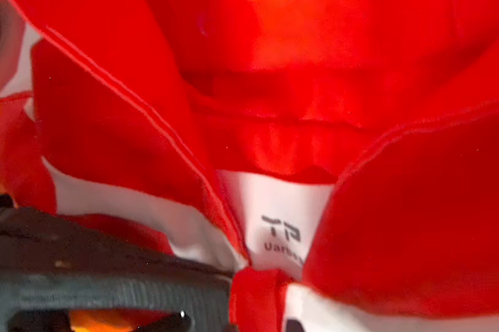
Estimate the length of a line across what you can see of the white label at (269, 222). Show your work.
True span ≈ 3.0 cm
Edge pixels: (262, 269), (276, 178)
Span in the image = √((276 - 262)² + (269 - 178)²) = 92 px
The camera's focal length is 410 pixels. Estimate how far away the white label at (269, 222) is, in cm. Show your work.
Depth = focal length · true span / span in the image = 410 · 3.0 / 92 = 13.4 cm
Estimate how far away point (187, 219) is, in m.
0.14
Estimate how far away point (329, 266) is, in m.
0.12
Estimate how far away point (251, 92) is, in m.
0.13
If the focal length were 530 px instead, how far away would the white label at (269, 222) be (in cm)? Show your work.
Depth = focal length · true span / span in the image = 530 · 3.0 / 92 = 17.3 cm
